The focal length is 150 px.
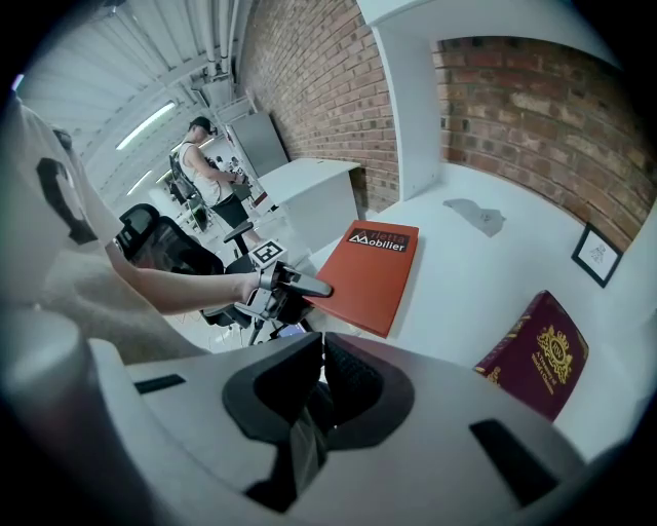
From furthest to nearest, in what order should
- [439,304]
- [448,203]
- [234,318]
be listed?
[234,318], [448,203], [439,304]

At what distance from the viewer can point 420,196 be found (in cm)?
46.5

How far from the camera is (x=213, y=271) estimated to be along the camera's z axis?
3.012ft

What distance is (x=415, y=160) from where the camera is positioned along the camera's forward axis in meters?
0.398

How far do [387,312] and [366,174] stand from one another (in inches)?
39.48

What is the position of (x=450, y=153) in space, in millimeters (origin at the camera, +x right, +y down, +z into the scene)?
(492, -411, 447)

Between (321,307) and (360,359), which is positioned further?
(321,307)

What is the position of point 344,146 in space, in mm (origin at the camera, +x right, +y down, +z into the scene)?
(133, -798, 973)

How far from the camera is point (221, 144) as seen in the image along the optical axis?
9.070 ft

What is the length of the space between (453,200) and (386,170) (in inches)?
21.70

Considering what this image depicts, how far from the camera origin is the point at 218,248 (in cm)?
249.8

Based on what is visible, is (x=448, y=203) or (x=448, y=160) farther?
(x=448, y=160)

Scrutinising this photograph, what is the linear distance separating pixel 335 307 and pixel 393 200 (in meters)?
0.883

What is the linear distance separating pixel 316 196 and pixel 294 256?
2.741 ft

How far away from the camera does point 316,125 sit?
1.060 metres

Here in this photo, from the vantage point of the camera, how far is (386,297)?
0.251 meters

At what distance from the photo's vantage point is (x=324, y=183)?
918mm
